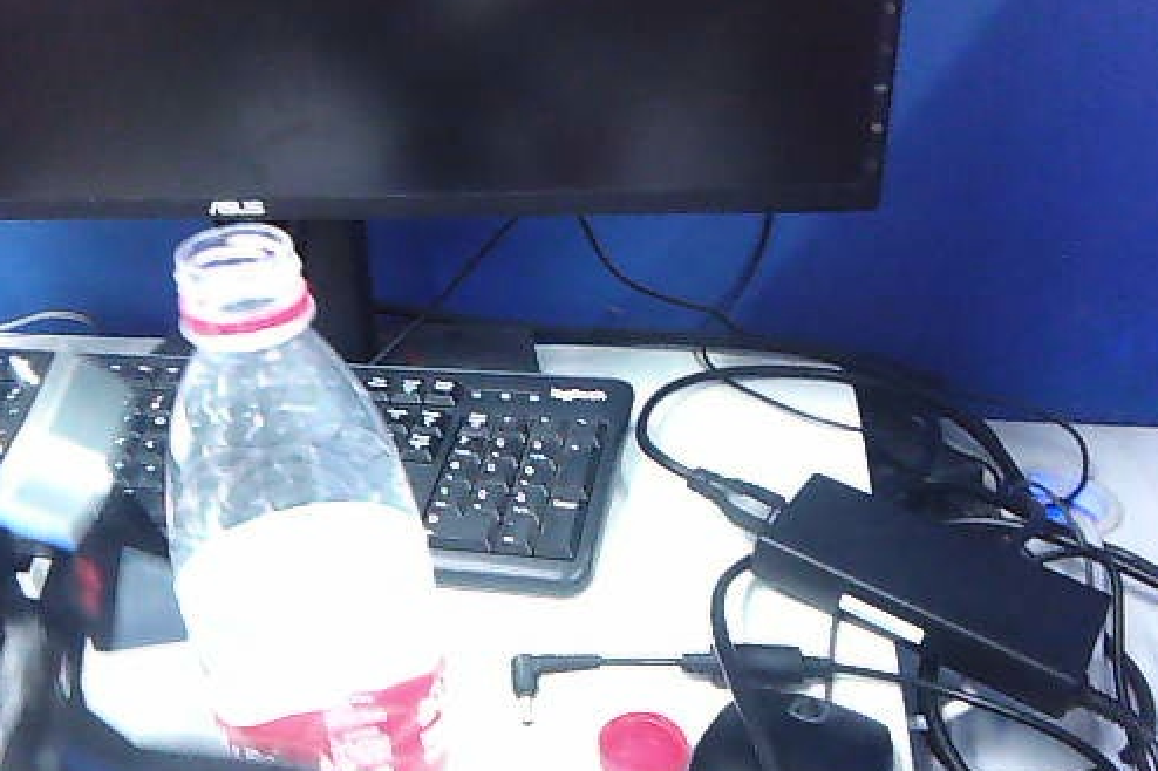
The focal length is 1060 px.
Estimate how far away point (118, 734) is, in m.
0.32
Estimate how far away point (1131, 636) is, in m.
0.52
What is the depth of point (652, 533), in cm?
51.8
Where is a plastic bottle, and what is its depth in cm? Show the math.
Location: (294, 528)
Endpoints: (171, 559), (410, 492)
Apparent span = sqrt((410 - 171)**2 + (559 - 492)**2) = 248 px
Real span ~ 7.0 cm
Distance = focal length * real span / apparent span = 1060 * 7.0 / 248 = 29.9 cm
